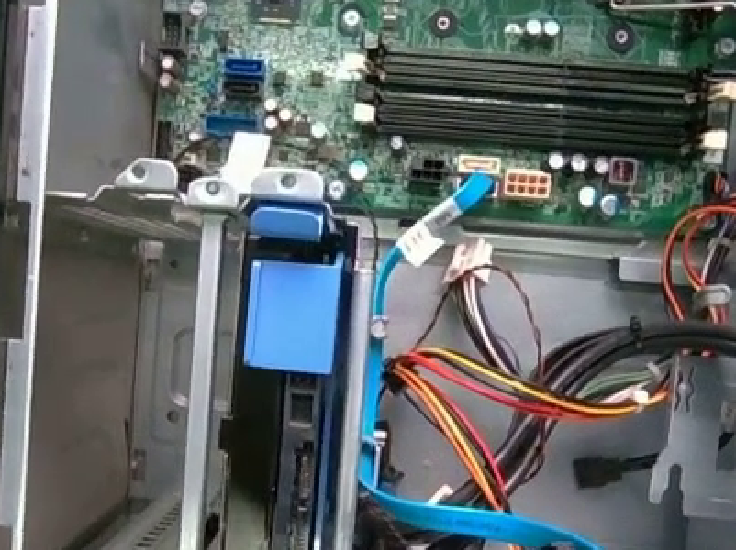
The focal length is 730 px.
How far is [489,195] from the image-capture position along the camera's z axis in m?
0.314

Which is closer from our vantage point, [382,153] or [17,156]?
[17,156]

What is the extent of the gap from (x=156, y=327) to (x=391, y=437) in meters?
0.120

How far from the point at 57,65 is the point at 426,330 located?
0.598 feet

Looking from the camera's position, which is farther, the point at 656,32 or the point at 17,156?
the point at 656,32

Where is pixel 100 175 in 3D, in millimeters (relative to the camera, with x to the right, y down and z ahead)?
(-101, -37, 273)

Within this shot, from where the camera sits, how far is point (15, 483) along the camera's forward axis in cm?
16.4

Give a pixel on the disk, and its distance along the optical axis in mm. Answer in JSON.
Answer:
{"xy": [272, 492], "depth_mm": 179}

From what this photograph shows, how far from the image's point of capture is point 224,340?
0.600 feet

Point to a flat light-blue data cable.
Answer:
[373, 374]

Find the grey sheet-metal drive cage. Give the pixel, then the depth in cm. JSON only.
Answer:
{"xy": [199, 437], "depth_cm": 17.9}

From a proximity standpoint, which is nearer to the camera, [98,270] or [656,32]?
[98,270]

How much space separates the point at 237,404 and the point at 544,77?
20.8cm

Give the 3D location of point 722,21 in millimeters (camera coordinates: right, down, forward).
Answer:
(150, -107, 322)

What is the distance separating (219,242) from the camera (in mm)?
180

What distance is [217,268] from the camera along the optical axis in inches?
7.09

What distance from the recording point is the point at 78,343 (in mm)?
257

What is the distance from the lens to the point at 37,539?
0.213 m

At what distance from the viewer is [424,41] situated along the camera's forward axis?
12.71 inches

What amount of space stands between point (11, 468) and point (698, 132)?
0.923ft
